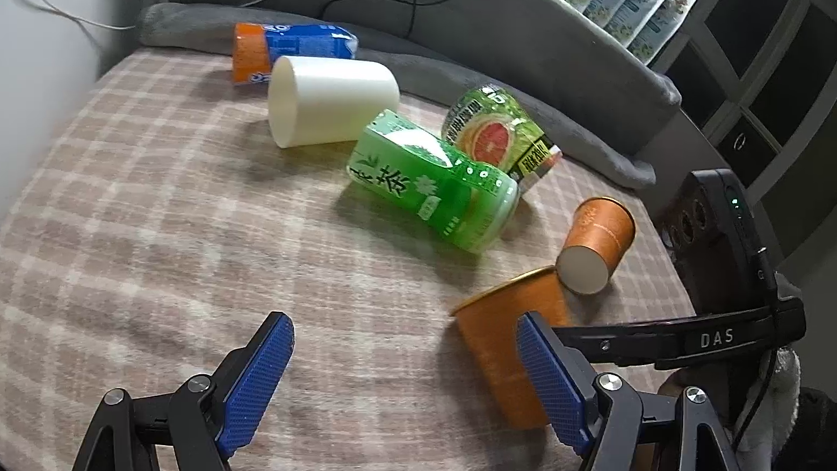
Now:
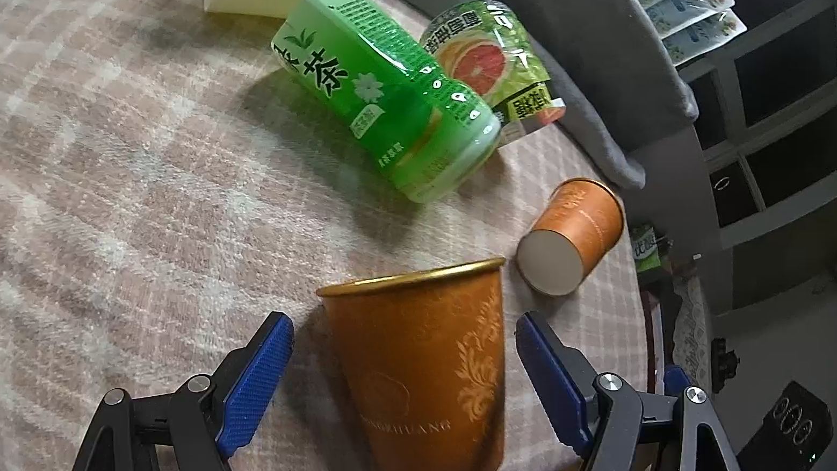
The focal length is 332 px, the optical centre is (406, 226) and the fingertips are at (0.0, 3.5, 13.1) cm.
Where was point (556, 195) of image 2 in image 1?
[576, 218]
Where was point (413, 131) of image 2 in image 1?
[462, 207]
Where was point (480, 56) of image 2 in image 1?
[489, 134]
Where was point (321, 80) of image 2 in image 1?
[391, 187]
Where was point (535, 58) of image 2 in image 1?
[528, 120]
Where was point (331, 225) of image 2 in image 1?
[424, 282]
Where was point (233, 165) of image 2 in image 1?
[349, 257]
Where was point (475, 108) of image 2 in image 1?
[498, 179]
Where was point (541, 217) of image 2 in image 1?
[567, 237]
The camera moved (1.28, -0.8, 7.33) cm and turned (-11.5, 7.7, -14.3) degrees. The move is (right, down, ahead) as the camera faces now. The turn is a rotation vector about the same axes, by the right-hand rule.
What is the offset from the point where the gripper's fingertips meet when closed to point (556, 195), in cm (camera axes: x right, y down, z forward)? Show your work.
Same point in image 1: (576, 218)
Lens distortion: too large to triangulate
Depth ~ 24.1 cm
Right of the camera ~ 11.8 cm
Down from the camera ~ -2.4 cm
From the fingertips = (right, down, depth) - fingertips = (11.8, -2.4, 24.1) - (0.0, 3.5, 13.1) = (11.8, -5.9, 11.0) cm
Would the fingertips close on that exact spot? no
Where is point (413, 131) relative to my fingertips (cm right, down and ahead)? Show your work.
Same point in image 1: (462, 207)
Lens distortion: too large to triangulate
Depth ~ 14.3 cm
Right of the camera = (x - centre x) * depth / focal length = (413 - 406) * 14.3 / 332 = 0.3 cm
Down from the camera = (y - centre y) * depth / focal length = (131 - 226) * 14.3 / 332 = -4.1 cm
From the fingertips = (right, down, depth) - fingertips = (0.3, -4.1, 14.3) - (0.0, 3.5, 13.1) = (0.3, -7.6, 1.2) cm
Would the fingertips close on that exact spot? no
